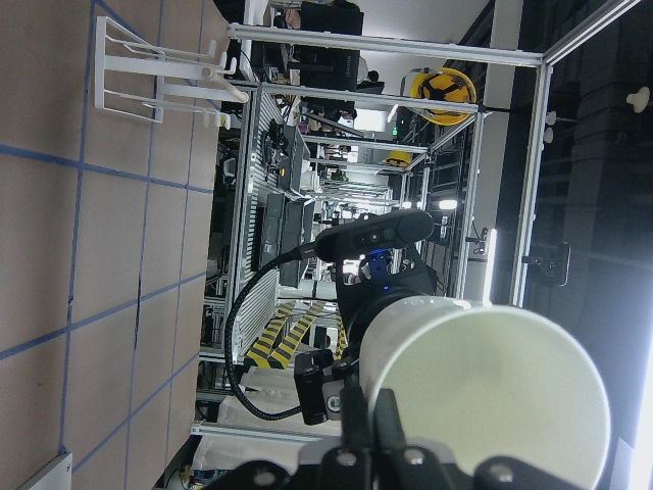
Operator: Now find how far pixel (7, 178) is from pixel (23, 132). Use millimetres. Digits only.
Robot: 60
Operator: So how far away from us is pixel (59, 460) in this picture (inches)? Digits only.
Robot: 27.3
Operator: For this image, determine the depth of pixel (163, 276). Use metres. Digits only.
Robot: 1.060
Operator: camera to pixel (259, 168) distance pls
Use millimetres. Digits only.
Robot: 2013
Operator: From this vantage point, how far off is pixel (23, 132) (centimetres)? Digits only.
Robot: 55.3
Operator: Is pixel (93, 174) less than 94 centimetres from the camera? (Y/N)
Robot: Y
